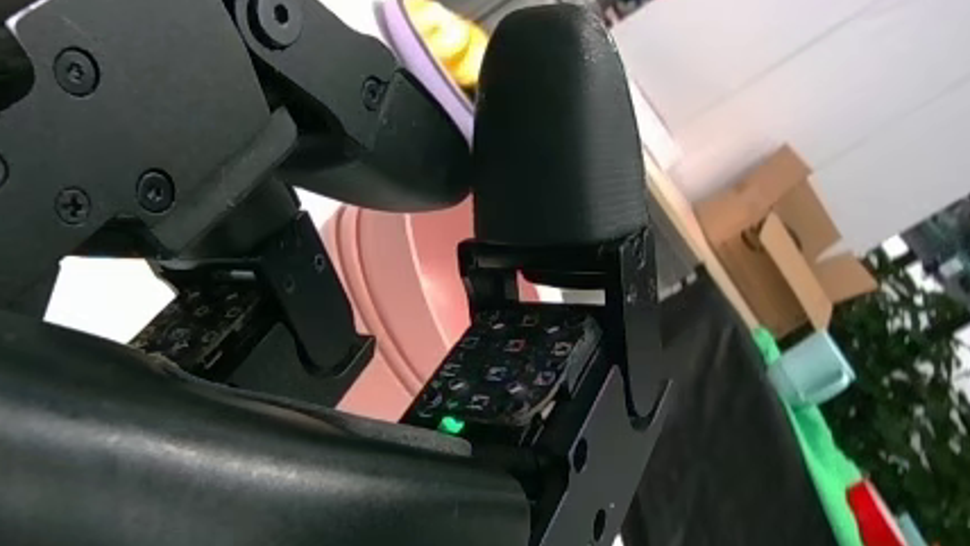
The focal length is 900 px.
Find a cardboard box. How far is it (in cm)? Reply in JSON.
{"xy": [771, 227], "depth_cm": 207.9}
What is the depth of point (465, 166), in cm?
13.1
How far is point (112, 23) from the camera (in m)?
0.08
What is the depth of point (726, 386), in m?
1.09
